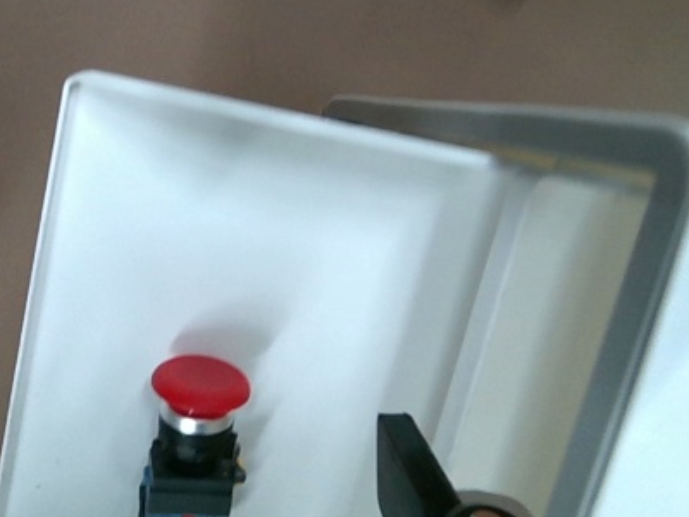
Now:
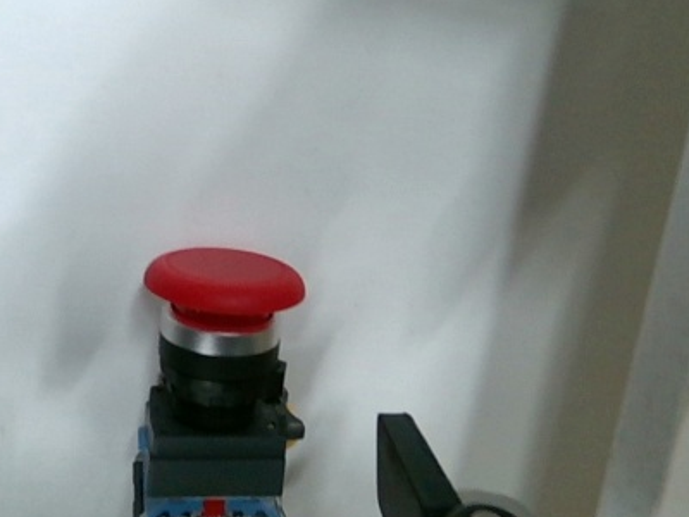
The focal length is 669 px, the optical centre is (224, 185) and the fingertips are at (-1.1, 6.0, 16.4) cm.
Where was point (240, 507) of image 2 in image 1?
out of view
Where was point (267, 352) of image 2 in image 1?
[225, 430]
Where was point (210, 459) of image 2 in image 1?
[186, 492]
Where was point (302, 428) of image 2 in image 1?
[244, 475]
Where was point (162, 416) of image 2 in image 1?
[158, 463]
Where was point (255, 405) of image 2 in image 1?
[216, 460]
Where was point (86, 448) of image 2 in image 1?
[110, 477]
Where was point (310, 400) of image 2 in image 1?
[252, 457]
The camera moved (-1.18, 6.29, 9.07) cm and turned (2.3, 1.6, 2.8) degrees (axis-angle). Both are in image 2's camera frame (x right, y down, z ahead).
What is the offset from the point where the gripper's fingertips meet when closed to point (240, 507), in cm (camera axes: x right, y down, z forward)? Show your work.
Match in image 1: out of view, so can't triangulate
Depth by eye ~ 15.2 cm
Right of the camera = (x - centre x) * depth / focal length = (240 - 224) * 15.2 / 669 = 0.4 cm
Down from the camera = (y - centre y) * depth / focal length = (507 - 185) * 15.2 / 669 = 7.3 cm
From the fingertips = (right, down, depth) - fingertips = (0.4, 7.3, 15.2) - (-1.1, 6.0, 16.4) = (1.5, 1.3, -1.2) cm
Between the fingers? maybe
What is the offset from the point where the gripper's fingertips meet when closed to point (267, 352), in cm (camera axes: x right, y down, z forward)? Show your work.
Match in image 1: (225, 430)
Lens distortion: small
Without the rotation = (225, 430) rotated by (-2.3, -1.6, -2.8) degrees = (219, 461)
Disparity in y = 461 - 352 = 109 px
Pixels from centre = 461 - 185 = 276 px
Depth = (focal length * move down - pixels from centre * move ahead) / disparity = (669 * 6.29 - 276 * 9.07) / 109 = (4208.01 - 2503.32) / 109 = 1704.69 / 109 = 15.6 cm
Right of the camera = (x - centre x) * depth / focal length = (267 - 224) * 15.6 / 669 = 1.0 cm
Down from the camera = (y - centre y) * depth / focal length = (352 - 185) * 15.6 / 669 = 3.9 cm
From the fingertips = (right, down, depth) - fingertips = (1.0, 3.9, 15.6) - (-1.1, 6.0, 16.4) = (2.1, -2.1, -0.8) cm
Between the fingers? no
